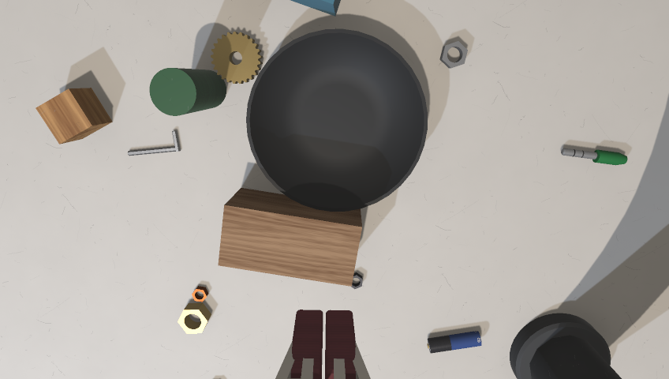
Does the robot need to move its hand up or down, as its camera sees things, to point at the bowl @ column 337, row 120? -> Up
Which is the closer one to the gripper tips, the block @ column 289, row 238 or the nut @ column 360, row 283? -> The block
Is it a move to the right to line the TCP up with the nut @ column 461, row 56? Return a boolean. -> True
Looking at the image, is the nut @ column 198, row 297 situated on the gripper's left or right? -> Left
